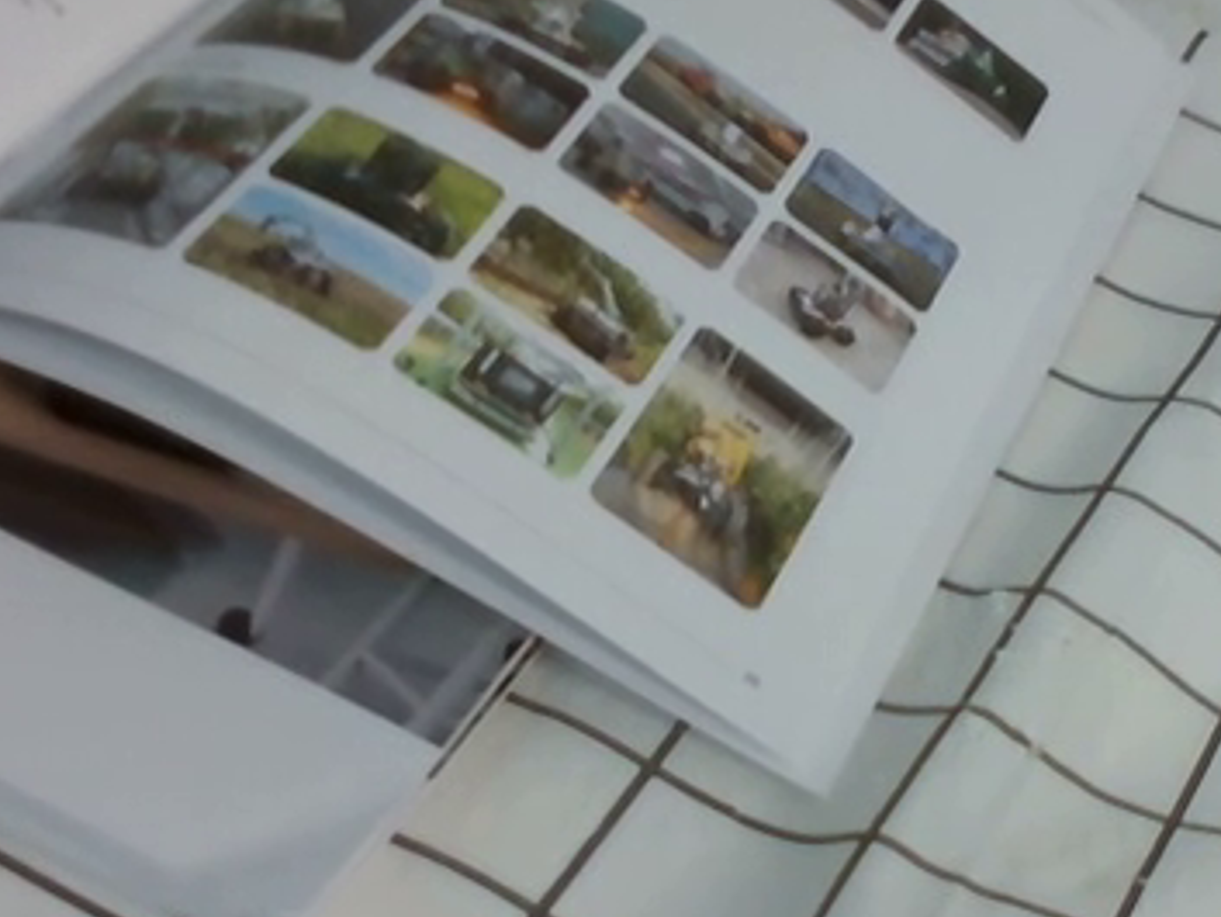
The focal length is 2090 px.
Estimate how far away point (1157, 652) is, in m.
0.423
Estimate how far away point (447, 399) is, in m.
0.389
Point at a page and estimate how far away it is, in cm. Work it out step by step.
Pixel: (645, 237)
Endpoints: (234, 5), (1024, 407)
Span in the image = sqrt((1024 - 234)^2 + (407 - 5)^2) = 886 px
Physical span ≈ 18.8 cm
Distance from the camera = focal length * physical span / span in the image = 2090 * 18.8 / 886 = 44.3 cm
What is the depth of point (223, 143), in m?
0.414
